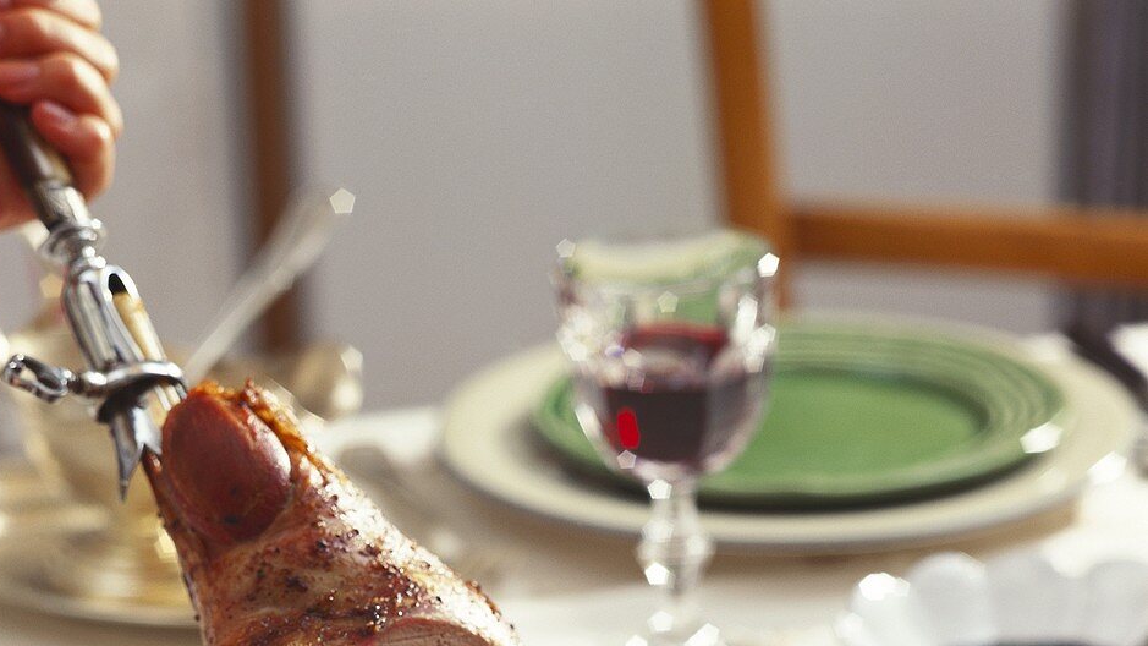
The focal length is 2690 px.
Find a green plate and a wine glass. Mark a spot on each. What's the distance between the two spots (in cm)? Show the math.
Green plate: pixel (864, 420), depth ≈ 120.1 cm
Wine glass: pixel (670, 425), depth ≈ 101.3 cm
Difference across the image ≈ 10.2 cm
Depth difference = 120.1 - 101.3 = 18.8 cm
Total distance = sqrt(difference across the image^2 + depth difference^2) = sqrt(10.2^2 + 18.8^2) = 21.4 cm
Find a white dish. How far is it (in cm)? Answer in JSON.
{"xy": [569, 497], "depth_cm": 112.2}
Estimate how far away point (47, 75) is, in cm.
96.2
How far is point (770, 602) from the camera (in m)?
1.07
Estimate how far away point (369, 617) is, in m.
0.78
